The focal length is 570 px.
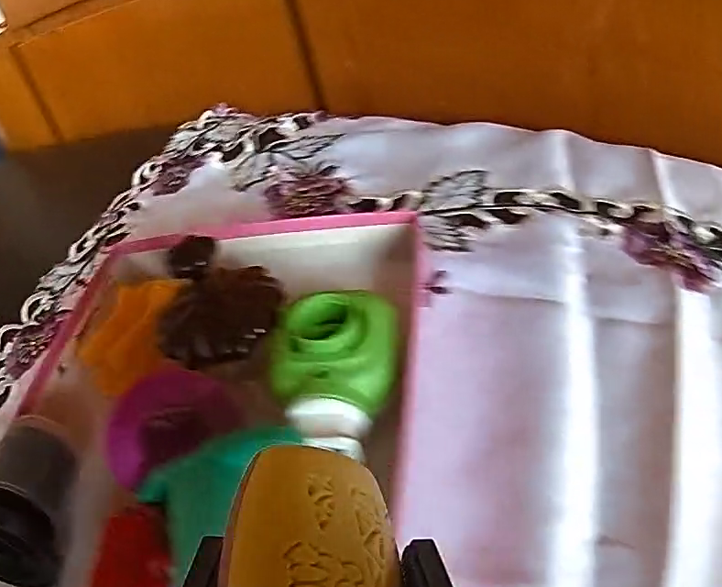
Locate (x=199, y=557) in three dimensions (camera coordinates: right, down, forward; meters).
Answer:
(-0.031, 0.050, 0.096)

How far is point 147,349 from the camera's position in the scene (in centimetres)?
26.4

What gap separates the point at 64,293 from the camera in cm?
35.9

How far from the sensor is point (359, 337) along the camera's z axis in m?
0.220

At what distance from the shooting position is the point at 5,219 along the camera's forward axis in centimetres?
50.6

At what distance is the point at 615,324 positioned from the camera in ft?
0.841

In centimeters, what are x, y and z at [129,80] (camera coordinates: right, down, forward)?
(-24.7, -24.8, 56.1)

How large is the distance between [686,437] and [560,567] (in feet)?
0.274

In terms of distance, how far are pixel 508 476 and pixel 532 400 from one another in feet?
0.128

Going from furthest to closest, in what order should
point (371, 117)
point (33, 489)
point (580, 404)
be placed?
point (371, 117) > point (580, 404) > point (33, 489)

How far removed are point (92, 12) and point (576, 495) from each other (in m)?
0.618

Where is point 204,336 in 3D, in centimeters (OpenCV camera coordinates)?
(-6.8, 1.8, 24.1)

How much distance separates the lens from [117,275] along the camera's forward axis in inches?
12.73

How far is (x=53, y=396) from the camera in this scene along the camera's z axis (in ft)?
0.852

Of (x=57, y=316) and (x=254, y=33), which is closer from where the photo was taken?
(x=57, y=316)

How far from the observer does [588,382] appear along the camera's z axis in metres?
0.234

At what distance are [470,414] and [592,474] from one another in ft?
0.190

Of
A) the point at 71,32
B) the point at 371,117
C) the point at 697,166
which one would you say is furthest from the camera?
the point at 71,32

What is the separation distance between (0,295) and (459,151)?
1.215ft

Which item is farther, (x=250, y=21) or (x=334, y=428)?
(x=250, y=21)

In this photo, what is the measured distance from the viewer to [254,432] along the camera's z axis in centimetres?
19.7

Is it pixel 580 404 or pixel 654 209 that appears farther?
pixel 654 209

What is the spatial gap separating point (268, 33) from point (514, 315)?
361 millimetres
